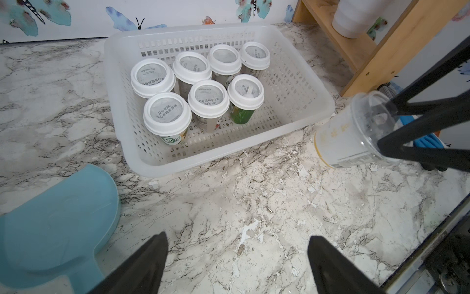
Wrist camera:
Measured from the fingertips, the scoop located at column 55, row 216 is 30.6 cm away.
Relative to the gripper, the basket located at column 305, row 86 is on the right.
The basket located at column 305, row 86 lies at roughly 32.2 cm from the camera.
For the jaws to point directly at the basket located at column 305, row 86, the camera frame direction is up.
